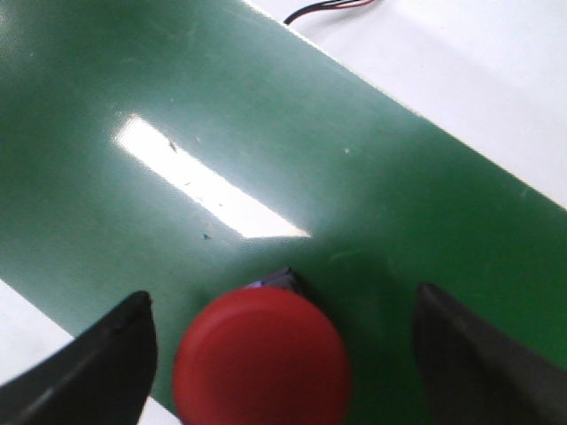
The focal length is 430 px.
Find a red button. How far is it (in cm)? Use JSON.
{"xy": [260, 360], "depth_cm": 10.2}
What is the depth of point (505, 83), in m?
0.244
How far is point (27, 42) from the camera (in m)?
0.177
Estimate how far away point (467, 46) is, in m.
0.247
